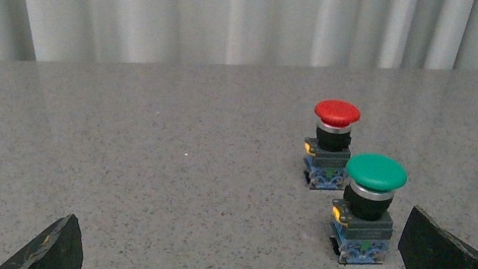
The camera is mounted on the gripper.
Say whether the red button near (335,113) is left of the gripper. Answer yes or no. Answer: no
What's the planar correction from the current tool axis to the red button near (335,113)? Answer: right: 10.4 cm / down: 8.2 cm
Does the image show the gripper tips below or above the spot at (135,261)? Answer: above
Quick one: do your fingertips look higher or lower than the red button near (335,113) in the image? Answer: lower
